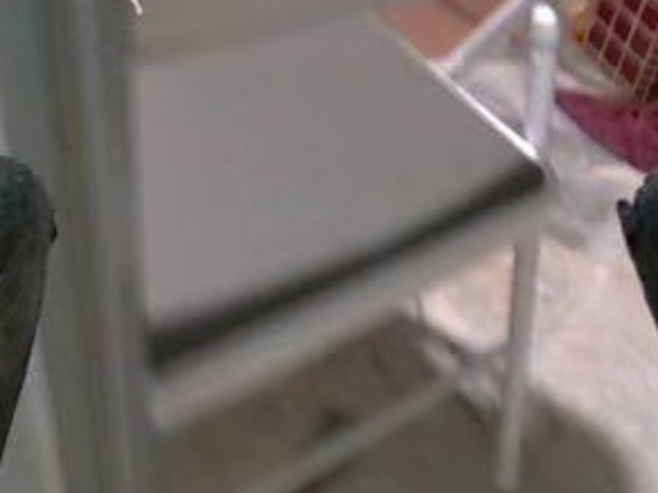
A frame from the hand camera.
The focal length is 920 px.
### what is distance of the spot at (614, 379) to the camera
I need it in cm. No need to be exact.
~103 cm

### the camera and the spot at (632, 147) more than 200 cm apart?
No

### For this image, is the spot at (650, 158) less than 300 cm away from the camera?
Yes

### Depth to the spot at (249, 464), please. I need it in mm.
~908 mm

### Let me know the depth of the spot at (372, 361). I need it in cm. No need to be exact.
~99 cm

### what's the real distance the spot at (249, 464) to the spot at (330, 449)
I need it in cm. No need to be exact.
~8 cm

